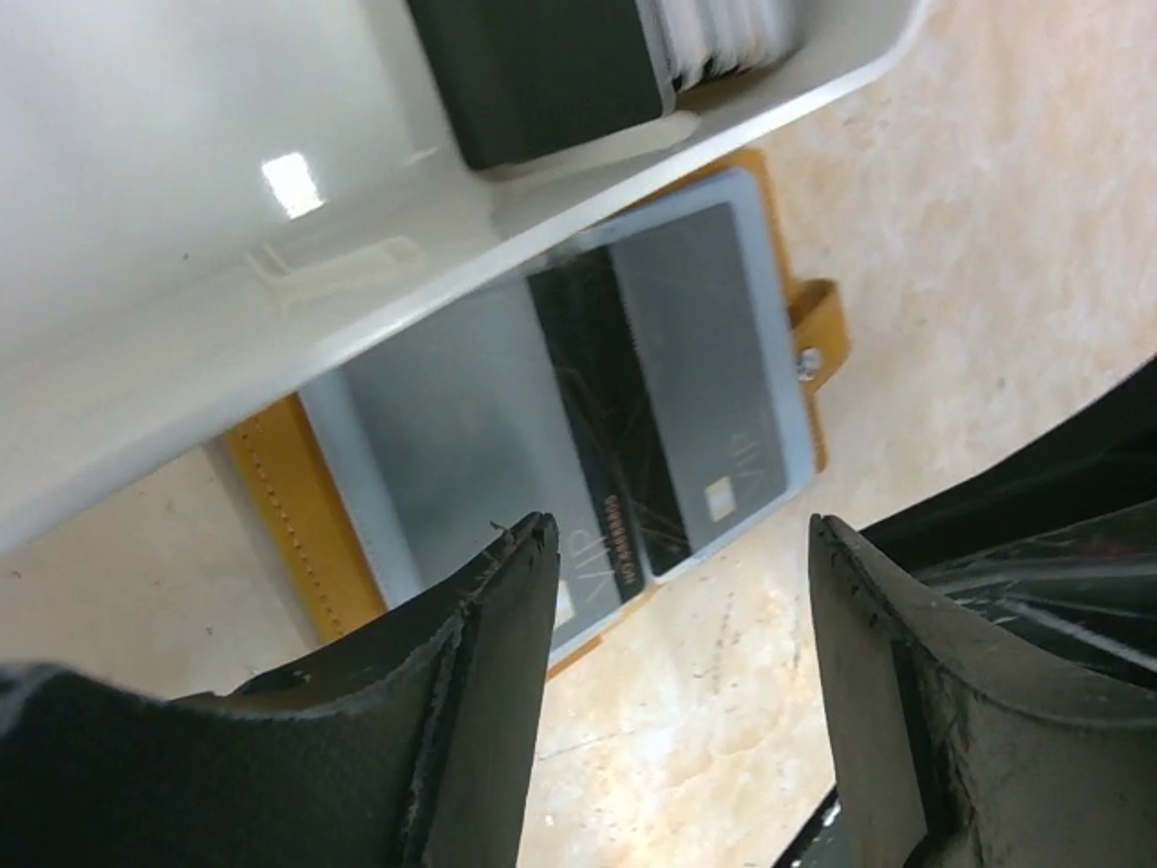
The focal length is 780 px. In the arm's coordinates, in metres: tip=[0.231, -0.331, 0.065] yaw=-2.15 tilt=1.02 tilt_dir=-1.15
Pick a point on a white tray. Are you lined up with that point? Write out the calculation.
White tray: pixel (129, 302)
Where the gripper would land if it went straight down: (564, 509)
Error right in the image ≈ -0.081 m
Error up in the image ≈ 0.041 m
Image right, in the arm's axes = (cos(yaw), sin(yaw)) = (cos(-2.15), sin(-2.15)) = (-0.547, -0.837)
Image up, in the arm's axes = (-sin(yaw), cos(yaw)) = (0.837, -0.547)
Move = error right × image right + error up × image up = -0.081 × (-0.547, -0.837) + 0.041 × (0.837, -0.547) = (0.079, 0.045) m
Goal = tip + move = (0.231, -0.331) + (0.079, 0.045) = (0.310, -0.286) m
Distance to move = √(0.079² + 0.045²) = 0.091 m
Lined up (within 0.02 m)? 0.091 ≥ 0.02, so no
